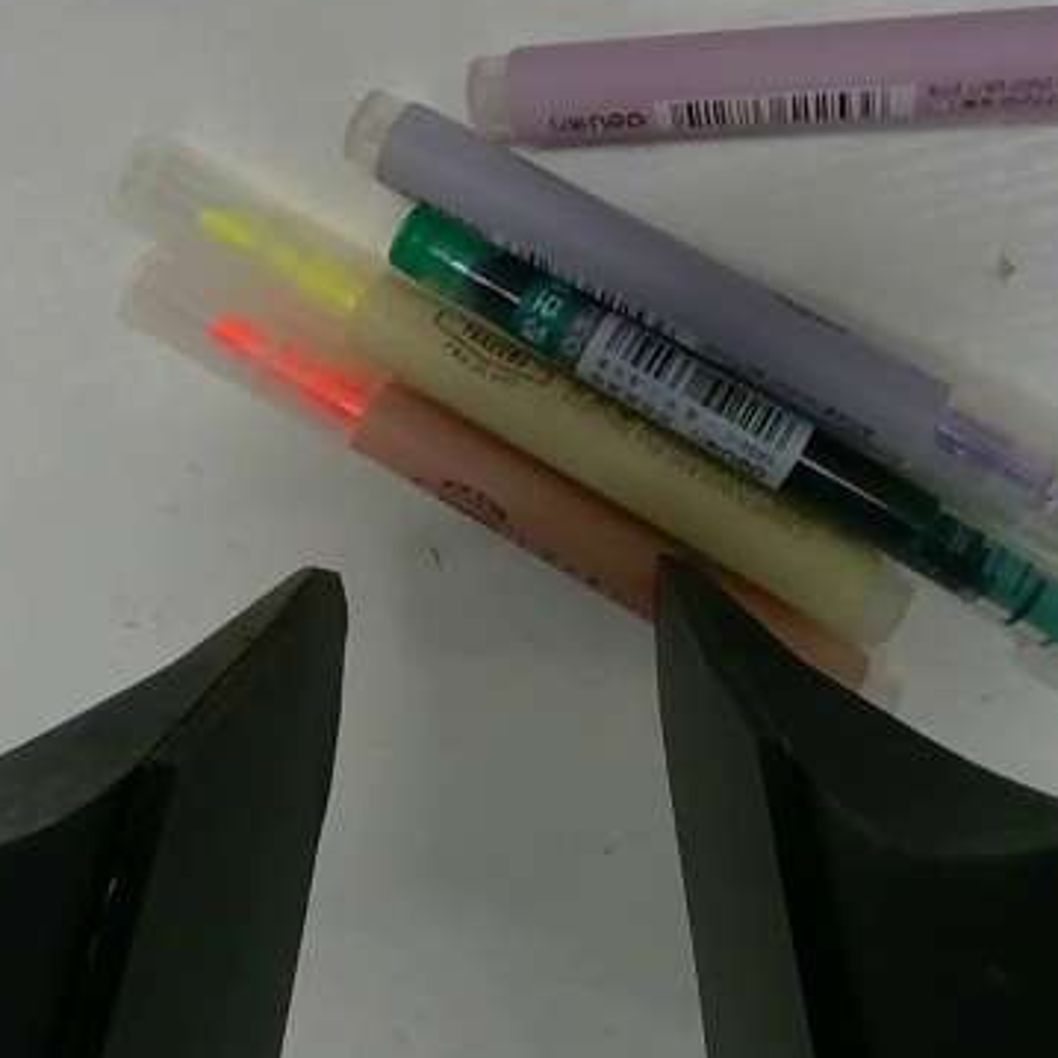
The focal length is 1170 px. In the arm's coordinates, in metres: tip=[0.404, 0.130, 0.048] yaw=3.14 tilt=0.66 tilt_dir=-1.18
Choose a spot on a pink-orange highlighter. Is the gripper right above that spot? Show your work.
Pink-orange highlighter: at (490, 496)
Going straight down, the gripper lands at: (526, 556)
Offset right in the image: about -0.004 m
Offset up in the image: about 0.008 m
Image right, in the arm's axes = (cos(yaw), sin(yaw)) = (cos(3.14), sin(3.14)) = (-1.000, 0.002)
Image up, in the arm's axes = (-sin(yaw), cos(yaw)) = (-0.002, -1.000)
Move = offset right * image right + offset up * image up = -0.004 * (-1.000, 0.002) + 0.008 * (-0.002, -1.000) = (0.004, -0.008) m
New position = tip + move = (0.404, 0.130) + (0.004, -0.008) = (0.408, 0.122) m
Distance to move = sqrt(0.004^2 + (-0.008)^2) = 0.009 m
Lined up (within 0.02 m)? 0.009 < 0.02, so yes
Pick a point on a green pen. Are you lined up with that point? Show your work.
Green pen: at (829, 446)
Going straight down, the gripper lands at: (526, 556)
Offset right in the image: about 0.040 m
Offset up in the image: about 0.017 m
Image right, in the arm's axes = (cos(yaw), sin(yaw)) = (cos(3.14), sin(3.14)) = (-1.000, 0.002)
Image up, in the arm's axes = (-sin(yaw), cos(yaw)) = (-0.002, -1.000)
Move = offset right * image right + offset up * image up = 0.040 * (-1.000, 0.002) + 0.017 * (-0.002, -1.000) = (-0.040, -0.017) m
New position = tip + move = (0.404, 0.130) + (-0.040, -0.017) = (0.364, 0.113) m
Distance to move = sqrt((-0.040)^2 + (-0.017)^2) = 0.043 m
Lined up (within 0.02 m)? 0.043 >= 0.02, so no
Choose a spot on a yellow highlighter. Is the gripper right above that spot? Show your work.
Yellow highlighter: at (564, 411)
Going straight down, the gripper lands at: (526, 556)
Offset right in the image: about 0.006 m
Offset up in the image: about 0.021 m
Image right, in the arm's axes = (cos(yaw), sin(yaw)) = (cos(3.14), sin(3.14)) = (-1.000, 0.002)
Image up, in the arm's axes = (-sin(yaw), cos(yaw)) = (-0.002, -1.000)
Move = offset right * image right + offset up * image up = 0.006 * (-1.000, 0.002) + 0.021 * (-0.002, -1.000) = (-0.006, -0.021) m
New position = tip + move = (0.404, 0.130) + (-0.006, -0.021) = (0.398, 0.109) m
Distance to move = sqrt((-0.006)^2 + (-0.021)^2) = 0.022 m
Lined up (within 0.02 m)? 0.022 >= 0.02, so no
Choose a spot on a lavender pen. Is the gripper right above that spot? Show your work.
Lavender pen: at (770, 328)
Going straight down, the gripper lands at: (526, 556)
Offset right in the image: about 0.033 m
Offset up in the image: about 0.033 m
Image right, in the arm's axes = (cos(yaw), sin(yaw)) = (cos(3.14), sin(3.14)) = (-1.000, 0.002)
Image up, in the arm's axes = (-sin(yaw), cos(yaw)) = (-0.002, -1.000)
Move = offset right * image right + offset up * image up = 0.033 * (-1.000, 0.002) + 0.033 * (-0.002, -1.000) = (-0.033, -0.033) m
New position = tip + move = (0.404, 0.130) + (-0.033, -0.033) = (0.371, 0.097) m
Distance to move = sqrt((-0.033)^2 + (-0.033)^2) = 0.047 m
Lined up (within 0.02 m)? 0.047 >= 0.02, so no
